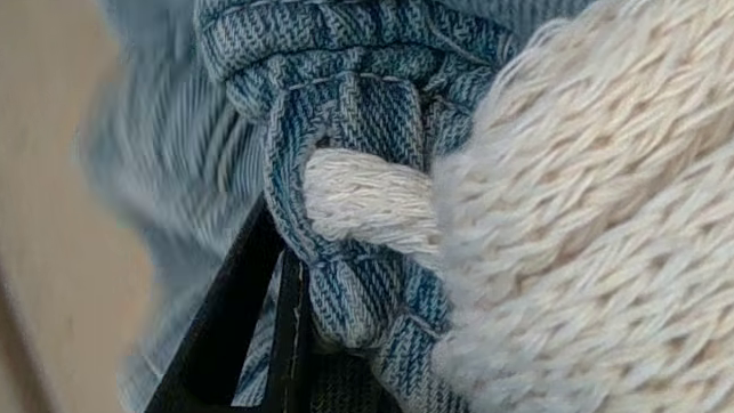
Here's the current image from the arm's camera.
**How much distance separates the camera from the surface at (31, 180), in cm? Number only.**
115.6

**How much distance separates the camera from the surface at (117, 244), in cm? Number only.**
112.0

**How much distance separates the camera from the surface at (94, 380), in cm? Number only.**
115.0

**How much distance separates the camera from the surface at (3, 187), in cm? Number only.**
118.2

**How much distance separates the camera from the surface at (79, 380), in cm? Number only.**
116.2

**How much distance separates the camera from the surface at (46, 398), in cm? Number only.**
119.1

